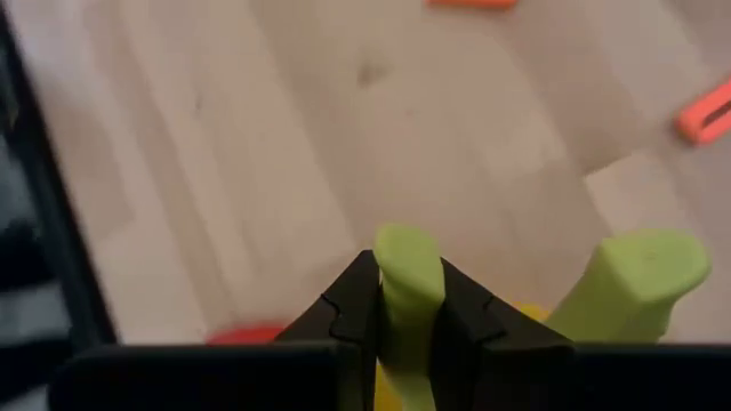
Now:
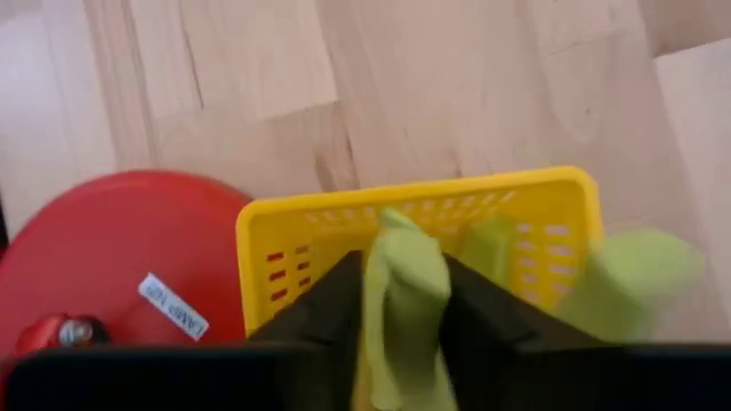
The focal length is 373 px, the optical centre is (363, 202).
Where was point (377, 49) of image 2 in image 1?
[378, 209]
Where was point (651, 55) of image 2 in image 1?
[577, 173]
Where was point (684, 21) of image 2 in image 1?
[594, 149]
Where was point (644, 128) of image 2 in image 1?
[586, 232]
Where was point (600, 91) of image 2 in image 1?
[547, 211]
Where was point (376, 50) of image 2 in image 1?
[378, 210]
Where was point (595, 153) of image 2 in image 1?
[555, 257]
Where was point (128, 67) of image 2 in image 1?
[202, 253]
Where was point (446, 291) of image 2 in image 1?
on the gripper
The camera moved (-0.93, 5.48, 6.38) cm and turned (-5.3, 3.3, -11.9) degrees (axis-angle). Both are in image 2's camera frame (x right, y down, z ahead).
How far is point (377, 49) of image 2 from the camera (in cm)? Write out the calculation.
Match in image 1: (378, 209)
Lens distortion: small
Without the rotation = (378, 209) rotated by (5.3, -3.3, 11.9) degrees = (358, 175)
Disparity in y = 175 - 49 = 126 px
Pixels from centre = 175 - 202 = -27 px
Depth = (focal length * move down - pixels from centre * move ahead) / disparity = (373 * 5.48 - (-27) * 6.38) / 126 = (2044.04 - (-172.26)) / 126 = 2216.3 / 126 = 17.6 cm
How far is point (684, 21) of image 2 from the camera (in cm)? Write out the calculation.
Match in image 1: (594, 149)
Lens distortion: small
Without the rotation = (594, 149) rotated by (5.3, -3.3, 11.9) degrees = (577, 162)
Disparity in y = 162 - 21 = 141 px
Pixels from centre = 162 - 202 = -40 px
Depth = (focal length * move down - pixels from centre * move ahead) / disparity = (373 * 5.48 - (-40) * 6.38) / 141 = (2044.04 - (-255.2)) / 141 = 2299.24 / 141 = 16.3 cm
